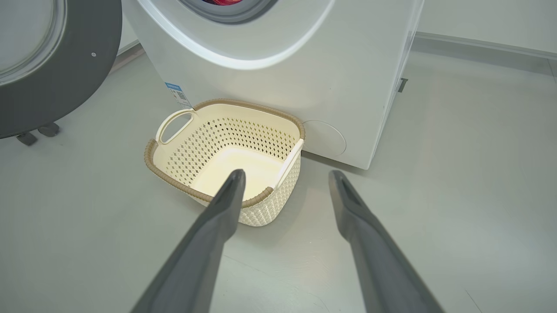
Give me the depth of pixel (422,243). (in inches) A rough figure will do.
15 in
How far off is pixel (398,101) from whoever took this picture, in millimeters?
609 mm
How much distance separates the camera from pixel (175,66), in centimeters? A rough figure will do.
50 cm
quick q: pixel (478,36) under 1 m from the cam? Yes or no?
yes
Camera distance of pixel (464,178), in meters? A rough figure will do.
0.43 m
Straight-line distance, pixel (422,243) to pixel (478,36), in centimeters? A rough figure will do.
70 cm
